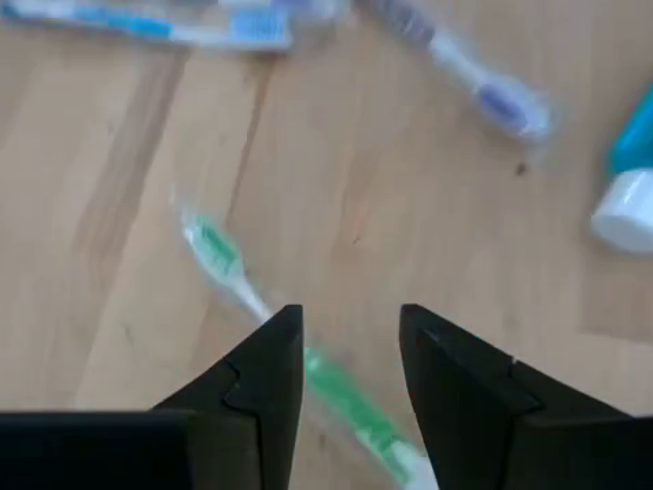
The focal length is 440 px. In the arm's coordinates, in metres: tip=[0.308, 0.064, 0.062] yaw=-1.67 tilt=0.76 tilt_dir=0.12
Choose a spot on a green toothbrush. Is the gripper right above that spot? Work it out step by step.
Green toothbrush: pixel (340, 394)
Going straight down, the gripper lands at: (369, 354)
Error right in the image ≈ -0.011 m
Error up in the image ≈ -0.015 m
Image right, in the arm's axes = (cos(yaw), sin(yaw)) = (cos(-1.67), sin(-1.67)) = (-0.099, -0.995)
Image up, in the arm's axes = (-sin(yaw), cos(yaw)) = (0.995, -0.099)
Move = error right * image right + error up * image up = -0.011 * (-0.099, -0.995) + (-0.015) * (0.995, -0.099) = (-0.014, 0.012) m
Goal = tip + move = (0.308, 0.064) + (-0.014, 0.012) = (0.294, 0.076) m
Distance to move = sqrt((-0.014)^2 + 0.012^2) = 0.018 m
Lined up (within 0.02 m)? 0.018 < 0.02, so yes
